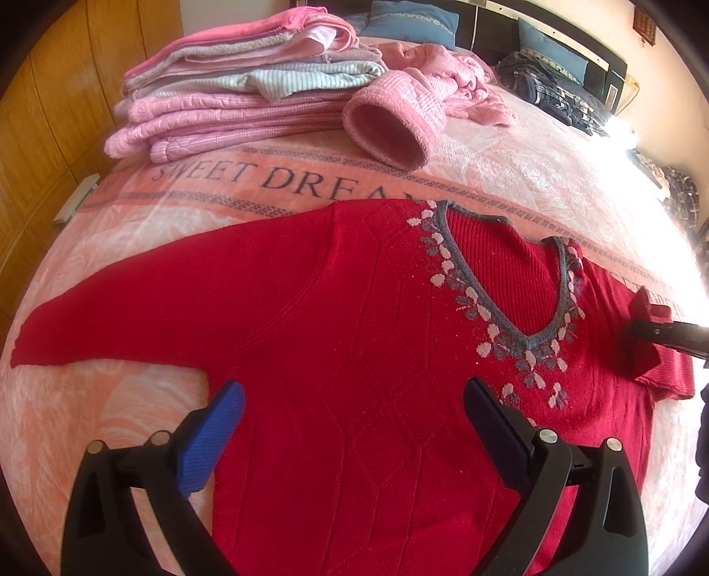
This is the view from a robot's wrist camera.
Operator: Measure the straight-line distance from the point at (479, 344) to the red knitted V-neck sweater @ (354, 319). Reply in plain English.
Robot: 9.6 cm
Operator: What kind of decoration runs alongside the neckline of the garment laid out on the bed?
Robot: A pattern of pale and grey leaf-like or floral shapes runs alongside the neckline.
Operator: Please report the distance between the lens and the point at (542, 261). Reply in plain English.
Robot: The point at (542, 261) sits about 23.4 cm away.
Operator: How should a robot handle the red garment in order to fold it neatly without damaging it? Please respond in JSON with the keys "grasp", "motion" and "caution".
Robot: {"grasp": "Grip the fabric gently near the end of a sleeve or along an edge", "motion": "Fold each sleeve inward over the body, then fold the body in half, moving slowly", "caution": "Avoid pulling hard, as the knit may stretch or snag"}
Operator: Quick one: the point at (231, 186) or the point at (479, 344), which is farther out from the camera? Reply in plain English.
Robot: The farther one is the point at (231, 186).
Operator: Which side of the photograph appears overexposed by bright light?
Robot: The right side of the photograph appears overexposed.
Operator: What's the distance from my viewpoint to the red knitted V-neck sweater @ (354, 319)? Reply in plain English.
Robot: The camera is 19.5 cm from the red knitted V-neck sweater @ (354, 319).
